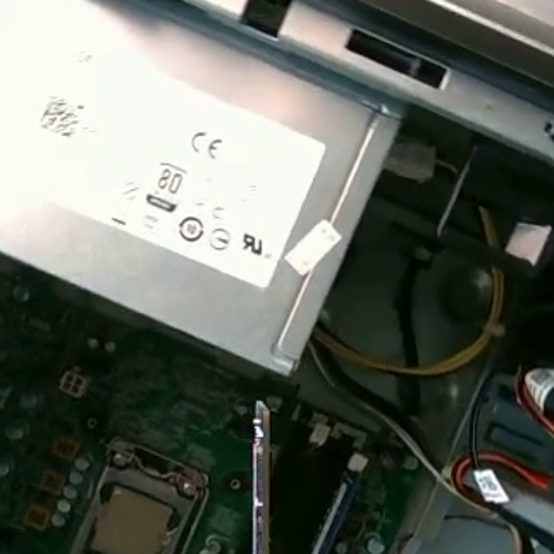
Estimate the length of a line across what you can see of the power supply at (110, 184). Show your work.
Physical size ≈ 7.5 cm
Edge pixels: (69, 281), (179, 25)
Size in the image = sqrt((179 - 69)^2 + (281 - 25)^2) = 279 px
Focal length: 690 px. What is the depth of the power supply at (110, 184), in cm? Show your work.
Distance from the camera = focal length * physical size / size in the image = 690 * 7.5 / 279 = 18.5 cm
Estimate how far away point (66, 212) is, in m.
0.18
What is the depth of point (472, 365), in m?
0.34
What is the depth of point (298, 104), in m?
0.18
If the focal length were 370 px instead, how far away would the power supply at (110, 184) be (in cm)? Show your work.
Distance from the camera = focal length * physical size / size in the image = 370 * 7.5 / 279 = 9.9 cm
